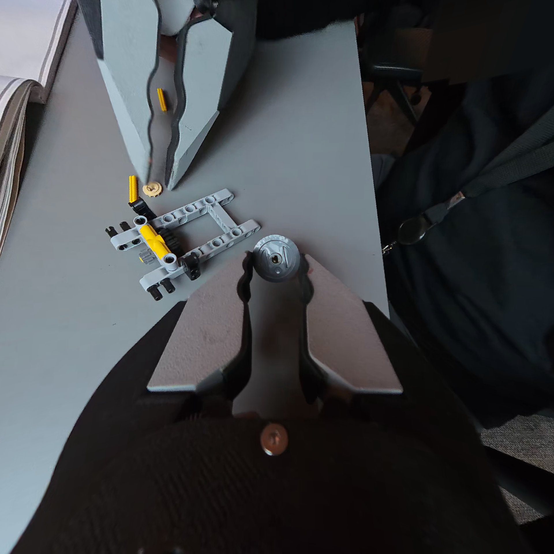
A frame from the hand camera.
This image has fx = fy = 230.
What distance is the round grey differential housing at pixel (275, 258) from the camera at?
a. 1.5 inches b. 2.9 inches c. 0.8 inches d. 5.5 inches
d. 5.5 inches
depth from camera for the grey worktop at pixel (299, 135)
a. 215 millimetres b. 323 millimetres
a. 215 millimetres
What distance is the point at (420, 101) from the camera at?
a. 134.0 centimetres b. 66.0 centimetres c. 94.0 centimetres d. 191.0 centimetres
a. 134.0 centimetres
